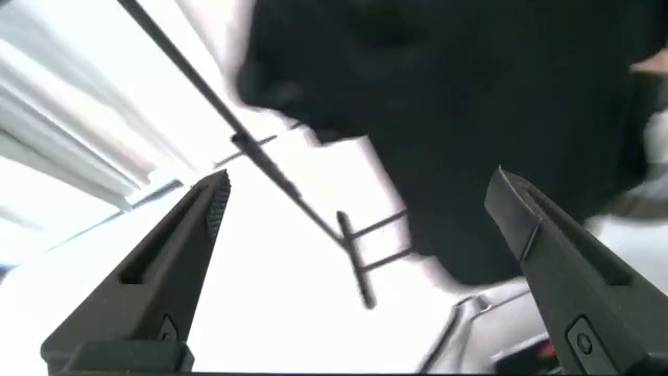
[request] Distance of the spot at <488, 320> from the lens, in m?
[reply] 0.81 meters
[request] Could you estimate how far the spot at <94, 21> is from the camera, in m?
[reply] 1.18 meters
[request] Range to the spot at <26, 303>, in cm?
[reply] 181 centimeters
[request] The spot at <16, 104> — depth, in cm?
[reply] 131 centimeters
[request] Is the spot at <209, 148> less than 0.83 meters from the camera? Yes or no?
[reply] no
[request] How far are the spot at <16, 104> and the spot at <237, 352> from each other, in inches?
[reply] 51 inches
